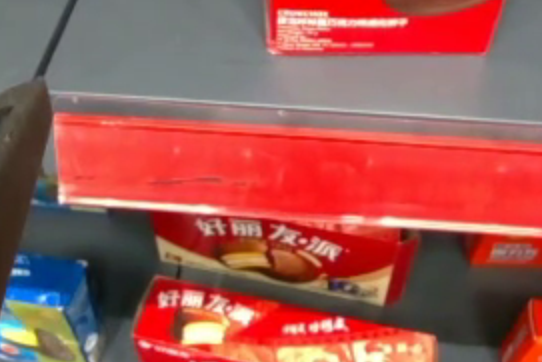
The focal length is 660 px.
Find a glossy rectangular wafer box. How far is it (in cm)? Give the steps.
Position in the image: (345, 261)
Edge pixels: (156, 243), (408, 268)
Apparent span = √((408 - 156)² + (268 - 243)²) = 253 px
True span ≈ 25.3 cm
Distance from the camera = focal length × true span / apparent span = 660 × 25.3 / 253 = 66.0 cm
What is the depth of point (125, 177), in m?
0.288
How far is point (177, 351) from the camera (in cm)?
53.1
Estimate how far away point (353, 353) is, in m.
0.511
